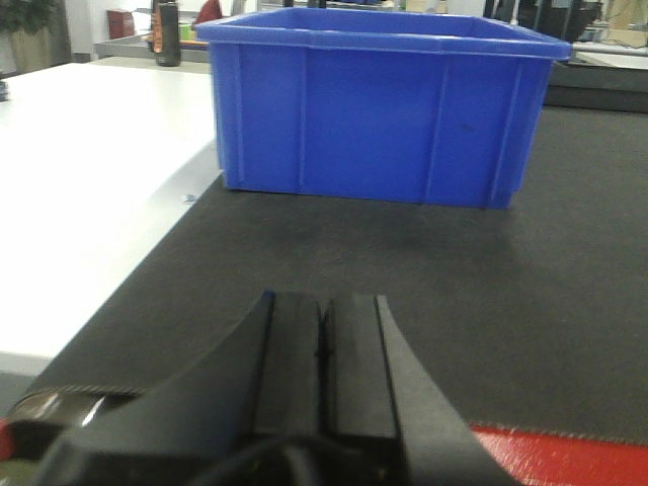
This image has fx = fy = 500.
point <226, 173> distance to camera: 548 mm.
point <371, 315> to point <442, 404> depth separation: 26 mm.
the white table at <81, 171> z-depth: 677 mm.
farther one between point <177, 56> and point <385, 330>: Point <177, 56>.
